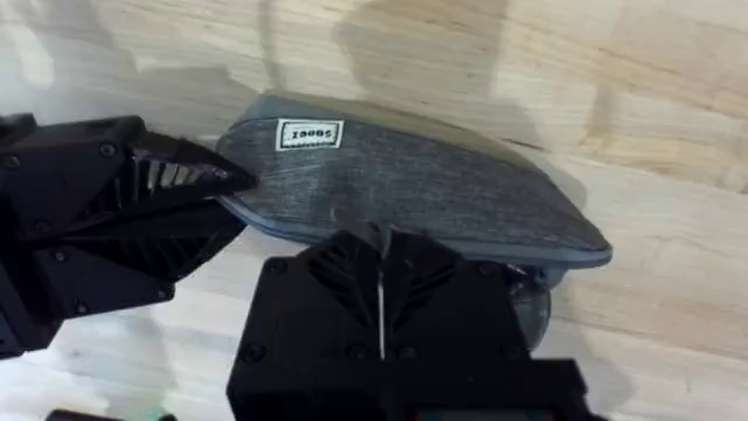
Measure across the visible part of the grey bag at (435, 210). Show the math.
Actual size ≈ 20.5 cm
Edges: (233, 126), (574, 268)
Size in pixels = √((574 - 233)² + (268 - 126)²) = 369 px
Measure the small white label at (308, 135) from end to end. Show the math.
Actual size ≈ 3.6 cm
Edges: (277, 135), (341, 135)
Size in pixels = 341 - 277 = 64 px
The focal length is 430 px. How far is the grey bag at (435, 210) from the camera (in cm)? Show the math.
Depth = focal length × actual size / size in pixels = 430 × 20.5 / 369 = 23.9 cm
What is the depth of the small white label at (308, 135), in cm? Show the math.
Depth = focal length × actual size / size in pixels = 430 × 3.6 / 64 = 24.2 cm
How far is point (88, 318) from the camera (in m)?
0.374
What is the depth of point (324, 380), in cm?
9.6
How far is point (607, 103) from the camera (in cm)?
26.1
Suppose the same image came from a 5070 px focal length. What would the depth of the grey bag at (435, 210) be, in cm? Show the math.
Depth = focal length × actual size / size in pixels = 5070 × 20.5 / 369 = 281.7 cm
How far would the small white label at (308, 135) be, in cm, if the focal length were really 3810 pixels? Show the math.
Depth = focal length × actual size / size in pixels = 3810 × 3.6 / 64 = 214.3 cm
